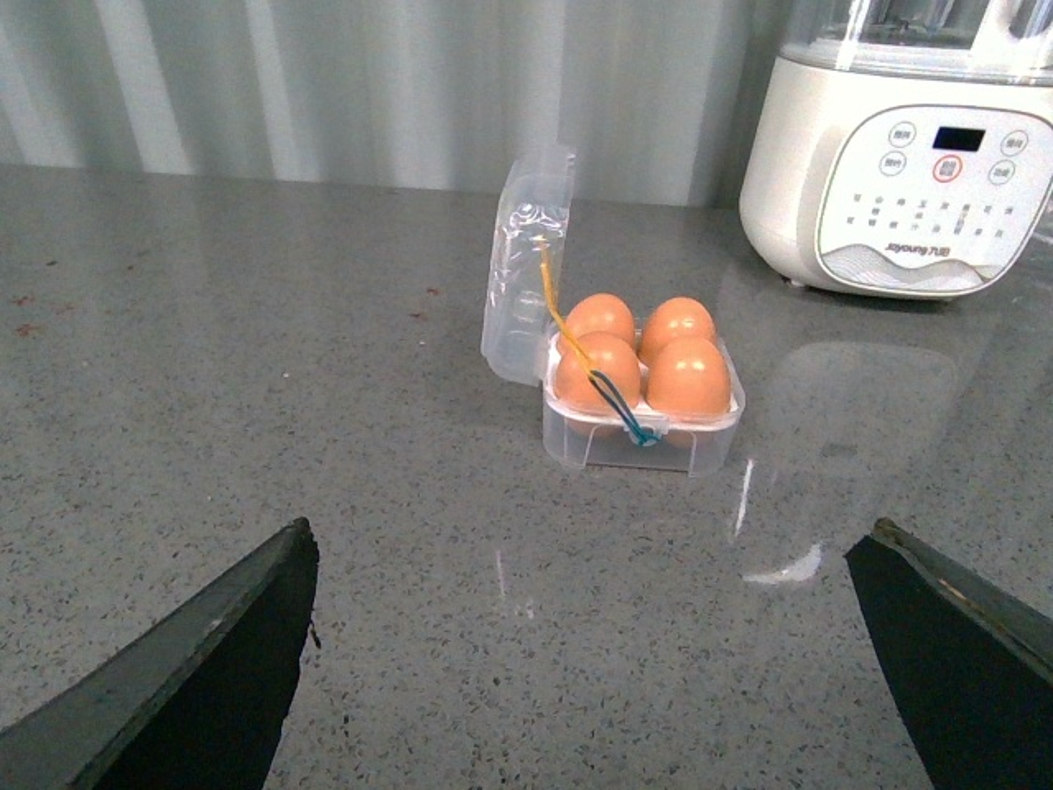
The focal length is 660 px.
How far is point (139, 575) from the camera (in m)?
0.259
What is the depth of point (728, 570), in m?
0.275
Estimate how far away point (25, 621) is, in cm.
24.0
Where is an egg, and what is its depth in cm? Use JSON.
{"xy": [681, 316], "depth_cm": 34.5}
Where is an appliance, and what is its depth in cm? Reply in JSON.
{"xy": [900, 168], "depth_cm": 45.0}
